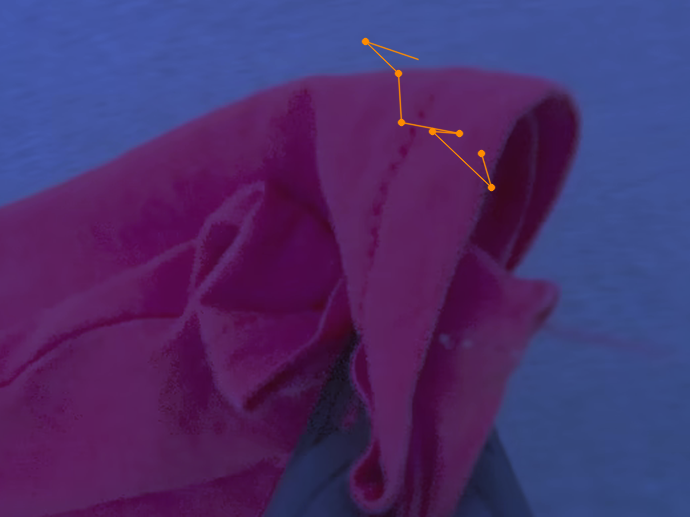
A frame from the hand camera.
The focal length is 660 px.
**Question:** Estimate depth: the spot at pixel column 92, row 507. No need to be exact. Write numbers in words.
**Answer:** Sixteen centimetres.

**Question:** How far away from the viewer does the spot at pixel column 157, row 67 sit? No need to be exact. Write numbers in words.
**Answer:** Twenty-one centimetres.

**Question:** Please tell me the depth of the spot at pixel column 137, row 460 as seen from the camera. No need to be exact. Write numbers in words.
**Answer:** Fifteen centimetres.

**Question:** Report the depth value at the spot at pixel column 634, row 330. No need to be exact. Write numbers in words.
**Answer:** Sixteen centimetres.

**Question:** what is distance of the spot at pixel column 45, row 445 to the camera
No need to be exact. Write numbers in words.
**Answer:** Sixteen centimetres.

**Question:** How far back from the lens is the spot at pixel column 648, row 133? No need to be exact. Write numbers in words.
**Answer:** Seventeen centimetres.

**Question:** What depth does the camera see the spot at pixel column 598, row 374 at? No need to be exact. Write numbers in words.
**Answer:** Sixteen centimetres.

